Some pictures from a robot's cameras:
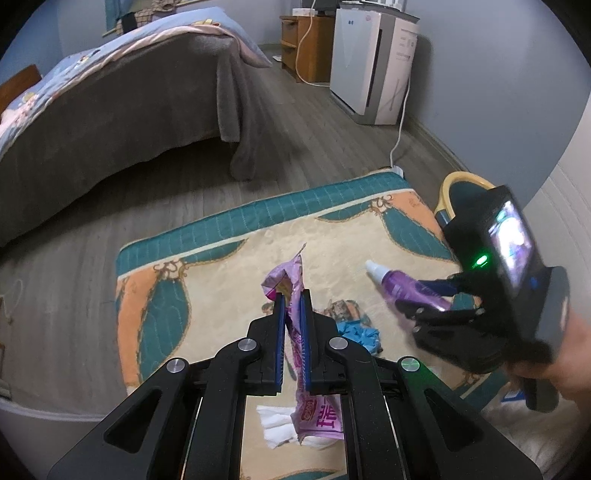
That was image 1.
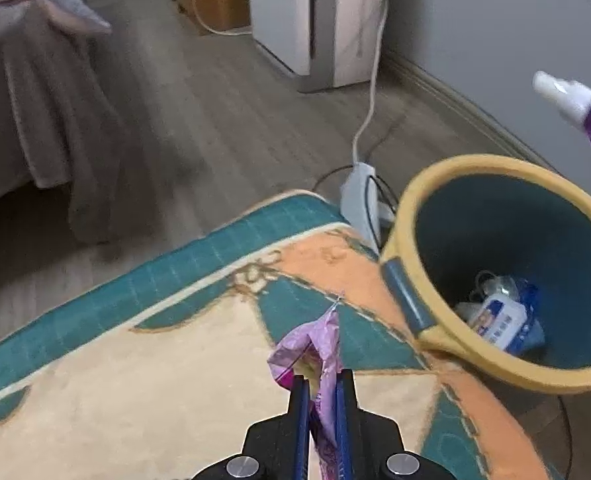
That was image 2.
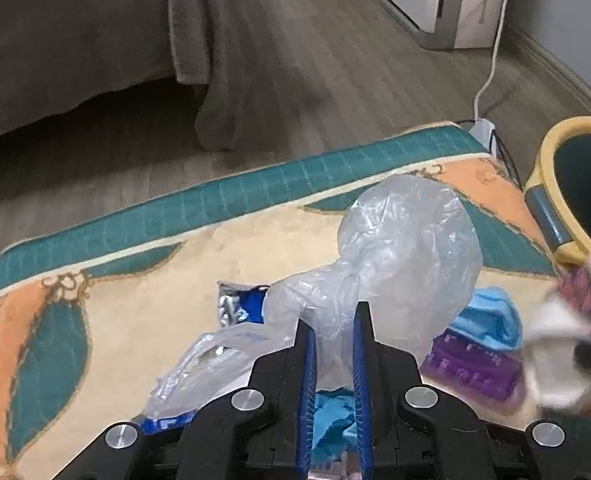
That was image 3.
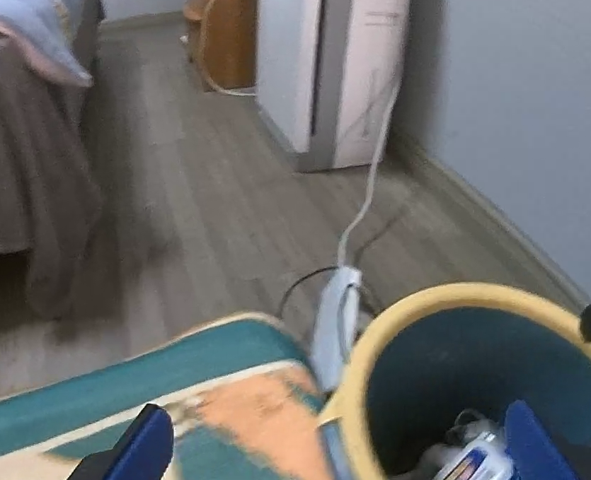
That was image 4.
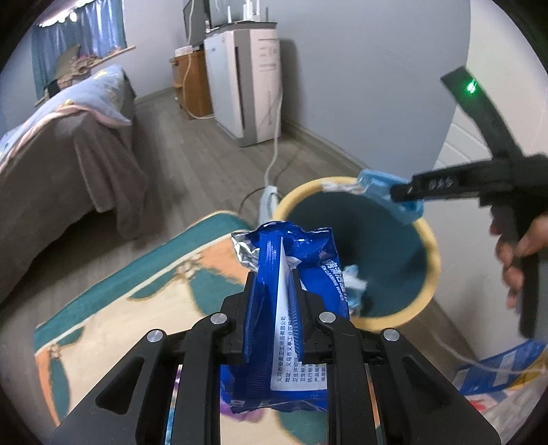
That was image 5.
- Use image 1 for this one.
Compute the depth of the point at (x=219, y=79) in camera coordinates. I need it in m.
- 0.457 m.
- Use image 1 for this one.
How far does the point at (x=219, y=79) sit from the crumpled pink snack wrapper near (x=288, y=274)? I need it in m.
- 0.566 m.
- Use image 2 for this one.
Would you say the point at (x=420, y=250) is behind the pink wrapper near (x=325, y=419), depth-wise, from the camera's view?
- Yes.
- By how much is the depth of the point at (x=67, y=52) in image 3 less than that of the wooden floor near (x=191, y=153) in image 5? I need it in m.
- 0.355 m.
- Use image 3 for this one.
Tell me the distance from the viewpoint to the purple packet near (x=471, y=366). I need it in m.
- 0.232 m.
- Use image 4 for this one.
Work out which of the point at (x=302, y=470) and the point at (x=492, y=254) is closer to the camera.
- The point at (x=302, y=470).
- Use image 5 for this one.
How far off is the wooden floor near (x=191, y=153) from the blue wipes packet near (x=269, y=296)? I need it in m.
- 0.995 m.
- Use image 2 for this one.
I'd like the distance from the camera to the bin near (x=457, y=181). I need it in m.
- 0.384 m.
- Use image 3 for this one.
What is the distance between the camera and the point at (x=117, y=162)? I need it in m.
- 0.756 m.
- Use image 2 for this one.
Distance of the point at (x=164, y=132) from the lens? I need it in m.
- 0.915 m.
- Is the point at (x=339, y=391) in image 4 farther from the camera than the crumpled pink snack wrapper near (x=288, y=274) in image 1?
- Yes.
